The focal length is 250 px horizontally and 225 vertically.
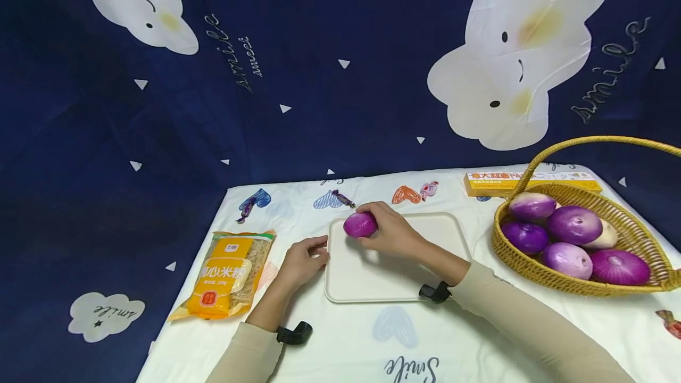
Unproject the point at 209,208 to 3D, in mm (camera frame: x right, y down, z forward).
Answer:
(-359, 50, 650)

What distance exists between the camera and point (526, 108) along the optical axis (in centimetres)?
53.3

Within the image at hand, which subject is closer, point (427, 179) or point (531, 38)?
point (531, 38)

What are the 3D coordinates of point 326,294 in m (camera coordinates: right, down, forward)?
(-0.040, 0.225, 0.488)

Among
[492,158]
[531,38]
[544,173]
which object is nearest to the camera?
[531,38]

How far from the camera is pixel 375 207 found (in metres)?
0.475

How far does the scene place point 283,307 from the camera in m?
0.425

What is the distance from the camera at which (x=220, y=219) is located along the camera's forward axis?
0.653 m

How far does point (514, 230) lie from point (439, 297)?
21.7 centimetres

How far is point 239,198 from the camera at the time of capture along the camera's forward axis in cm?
70.2

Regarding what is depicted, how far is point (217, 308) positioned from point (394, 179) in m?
0.532

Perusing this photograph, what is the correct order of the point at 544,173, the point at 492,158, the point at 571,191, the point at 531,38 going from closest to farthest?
the point at 531,38 < the point at 571,191 < the point at 544,173 < the point at 492,158

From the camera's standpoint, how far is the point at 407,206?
2.042ft

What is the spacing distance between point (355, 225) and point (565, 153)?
675mm

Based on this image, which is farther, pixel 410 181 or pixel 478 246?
pixel 410 181

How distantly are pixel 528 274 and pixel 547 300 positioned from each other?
53 millimetres

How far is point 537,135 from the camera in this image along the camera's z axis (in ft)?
1.941

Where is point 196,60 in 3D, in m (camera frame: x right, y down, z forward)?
(-0.286, -0.276, 0.473)

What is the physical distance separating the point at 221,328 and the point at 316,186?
41.5cm

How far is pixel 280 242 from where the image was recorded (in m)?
0.591

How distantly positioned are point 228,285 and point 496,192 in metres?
0.642

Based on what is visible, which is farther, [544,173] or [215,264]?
[544,173]

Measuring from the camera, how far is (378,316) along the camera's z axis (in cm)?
45.4
